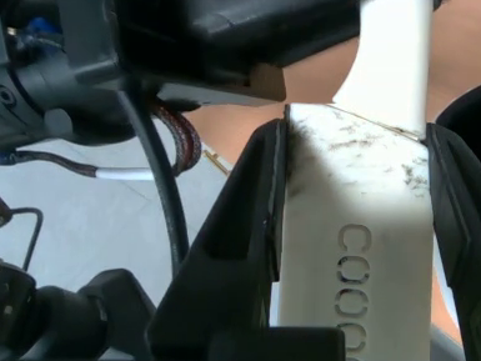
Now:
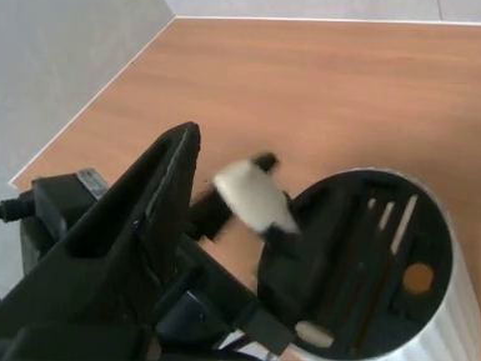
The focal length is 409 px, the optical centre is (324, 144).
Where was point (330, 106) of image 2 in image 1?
[447, 17]
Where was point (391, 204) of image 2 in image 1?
out of view
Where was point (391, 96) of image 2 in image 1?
out of view
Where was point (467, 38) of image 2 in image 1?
out of view
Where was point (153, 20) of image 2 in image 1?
out of view
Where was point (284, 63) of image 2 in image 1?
out of view
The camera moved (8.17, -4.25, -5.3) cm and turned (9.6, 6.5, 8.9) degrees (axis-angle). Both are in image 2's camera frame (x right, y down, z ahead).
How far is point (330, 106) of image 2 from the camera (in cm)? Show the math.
In image 1: (447, 17)
Lens distortion: small
With the camera's turn undone = (447, 17) rotated by (-9.6, -6.5, -8.9) degrees = (380, 78)
Disparity in x = 380 − 330 = 50 px
Pixels from centre = 380 − 324 = 56 px
Depth = (focal length × move right − pixels from centre × move ahead) / disparity = (409 × 8.17 − 56 × (-5.3)) / 50 = (3341.53 − (-296.8)) / 50 = 3638.33 / 50 = 72.8 cm
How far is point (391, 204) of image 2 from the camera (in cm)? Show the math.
In image 1: out of view, so can't triangulate
Estimated depth ≈ 31.5 cm
